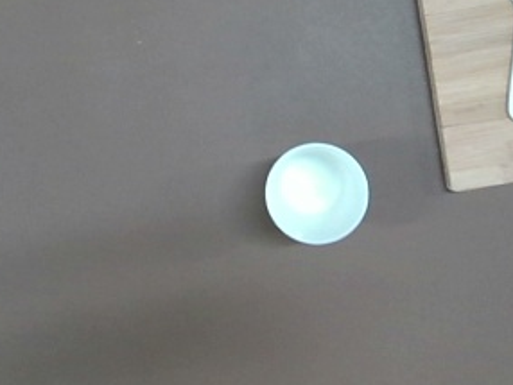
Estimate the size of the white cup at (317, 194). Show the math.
True span: about 7.8 cm
Endpoints: (266, 194), (368, 194)
Span in the image = 368 - 266 = 102 px
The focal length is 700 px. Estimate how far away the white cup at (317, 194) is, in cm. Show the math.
Distance = focal length * true span / span in the image = 700 * 7.8 / 102 = 53.5 cm
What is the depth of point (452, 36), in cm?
56.9
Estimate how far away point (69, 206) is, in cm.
61.2
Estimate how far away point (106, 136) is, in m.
0.605
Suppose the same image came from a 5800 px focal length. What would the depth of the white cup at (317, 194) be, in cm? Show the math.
Distance = focal length * true span / span in the image = 5800 * 7.8 / 102 = 443.5 cm
